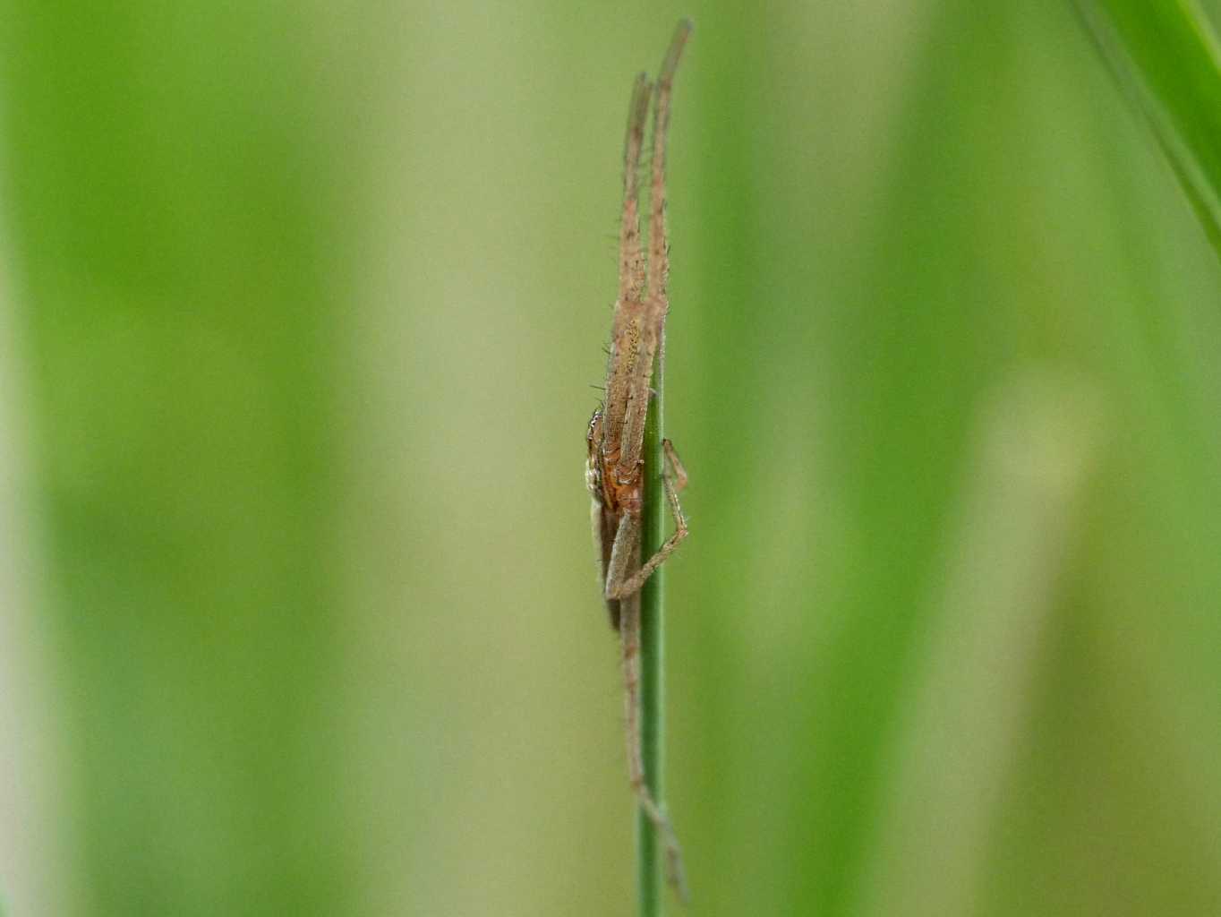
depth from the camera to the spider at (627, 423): 5.4cm
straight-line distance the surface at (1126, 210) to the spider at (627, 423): 1.8cm
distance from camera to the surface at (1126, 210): 5.0cm
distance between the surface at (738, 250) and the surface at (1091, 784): 2.7cm
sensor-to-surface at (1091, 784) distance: 6.3cm
